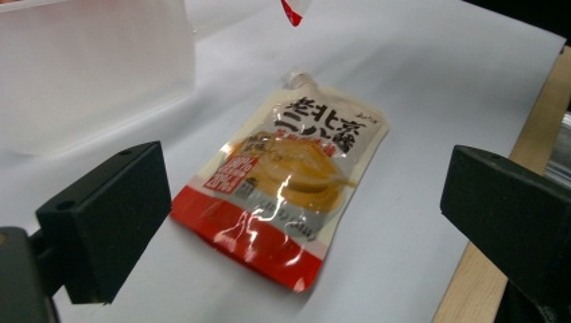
What is the distance between the camera and the packet @ (263,202)? A rough figure will do.
=> About 6 inches
What width must the gripper clear to close on the packet @ (263,202)? A rough figure will do.
=> About 4 inches
